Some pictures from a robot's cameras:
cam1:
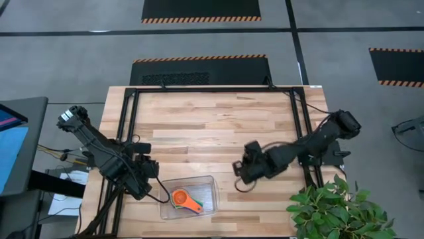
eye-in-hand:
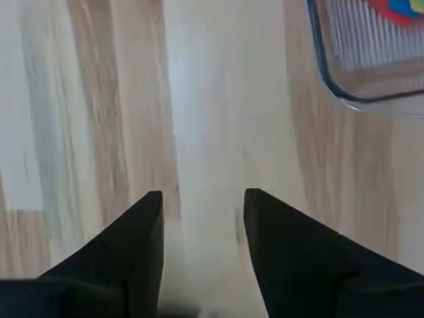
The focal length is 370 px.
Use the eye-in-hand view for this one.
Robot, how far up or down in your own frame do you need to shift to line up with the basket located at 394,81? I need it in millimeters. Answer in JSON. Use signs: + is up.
{"up_mm": 9}
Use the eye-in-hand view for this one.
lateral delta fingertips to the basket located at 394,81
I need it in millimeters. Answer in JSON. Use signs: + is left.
{"left_mm": -141}
